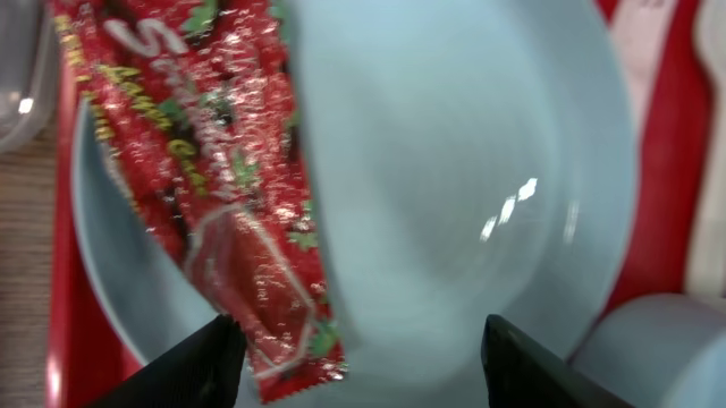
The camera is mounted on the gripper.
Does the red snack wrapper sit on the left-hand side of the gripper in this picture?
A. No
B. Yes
B
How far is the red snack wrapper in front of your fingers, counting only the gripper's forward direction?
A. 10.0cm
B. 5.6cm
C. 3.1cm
C
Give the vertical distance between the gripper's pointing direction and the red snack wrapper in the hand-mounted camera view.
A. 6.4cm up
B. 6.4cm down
A
